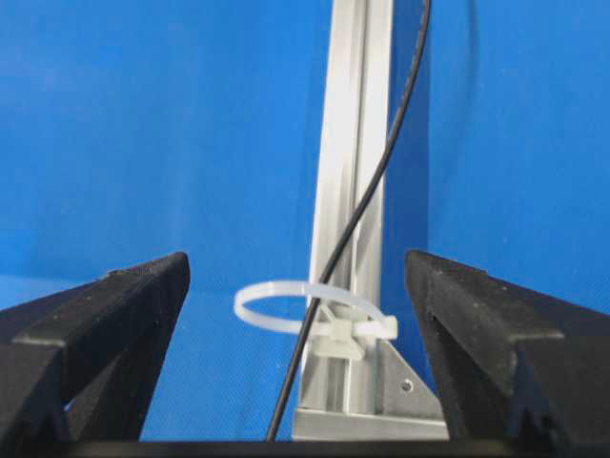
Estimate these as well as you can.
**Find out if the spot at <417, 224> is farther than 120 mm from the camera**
yes

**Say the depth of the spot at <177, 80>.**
Somewhere near 318 mm.

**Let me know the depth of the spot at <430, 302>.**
I'd say 137 mm.

